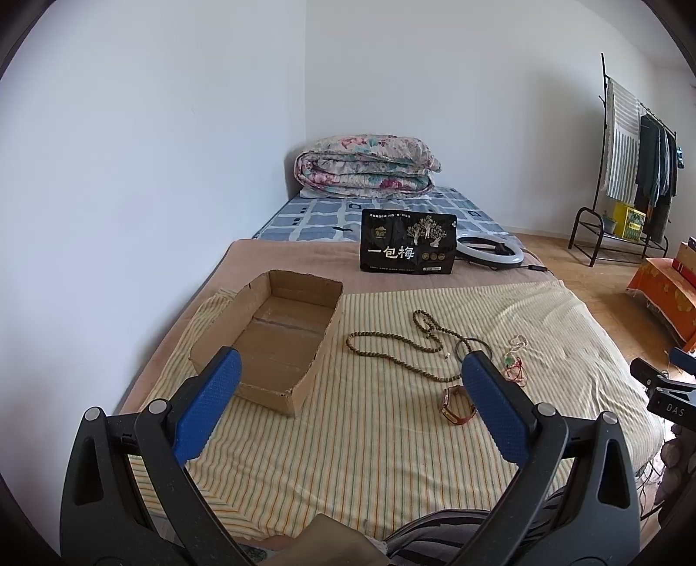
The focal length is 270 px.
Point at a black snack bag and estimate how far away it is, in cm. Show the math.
Pixel: (397, 240)
Opposite edges: (407, 272), (410, 211)
Span in the image = √((410 - 407)² + (272 - 211)²) = 61 px
Real span ≈ 14.7 cm
Distance from the camera = focal length × real span / span in the image = 270 × 14.7 / 61 = 65.1 cm
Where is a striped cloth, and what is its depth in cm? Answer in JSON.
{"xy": [370, 454], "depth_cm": 27.0}
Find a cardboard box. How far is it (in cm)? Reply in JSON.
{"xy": [281, 321], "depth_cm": 47.2}
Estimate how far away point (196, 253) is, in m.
0.568
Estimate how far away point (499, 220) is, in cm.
181.2
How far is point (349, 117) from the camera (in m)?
1.520
